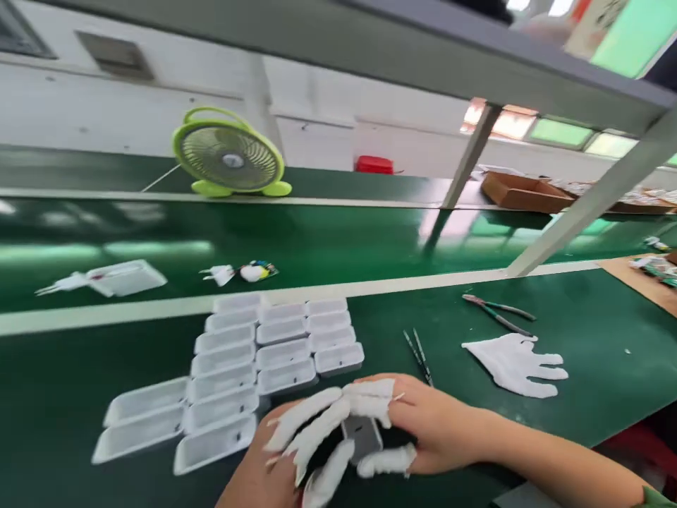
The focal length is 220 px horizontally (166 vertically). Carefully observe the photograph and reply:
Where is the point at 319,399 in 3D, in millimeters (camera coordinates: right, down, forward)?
(-16, 173, 210)

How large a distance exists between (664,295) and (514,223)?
1.997 ft

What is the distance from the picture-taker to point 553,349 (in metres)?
0.288

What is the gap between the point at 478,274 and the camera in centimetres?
48.0

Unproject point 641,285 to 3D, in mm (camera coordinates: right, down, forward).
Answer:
(855, 122, 392)

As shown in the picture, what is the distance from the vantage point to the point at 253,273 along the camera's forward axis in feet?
1.575

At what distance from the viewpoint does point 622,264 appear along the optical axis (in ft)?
1.502

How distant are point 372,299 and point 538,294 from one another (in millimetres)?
400

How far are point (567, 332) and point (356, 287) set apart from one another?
43.8 centimetres

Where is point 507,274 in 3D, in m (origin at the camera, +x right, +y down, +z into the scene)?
(0.417, 0.067, 0.459)

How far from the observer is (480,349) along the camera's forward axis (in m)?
0.310

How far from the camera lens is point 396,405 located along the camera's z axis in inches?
7.54

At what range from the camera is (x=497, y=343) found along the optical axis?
12.31 inches

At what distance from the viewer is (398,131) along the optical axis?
5.329 ft

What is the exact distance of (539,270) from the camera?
0.456 m
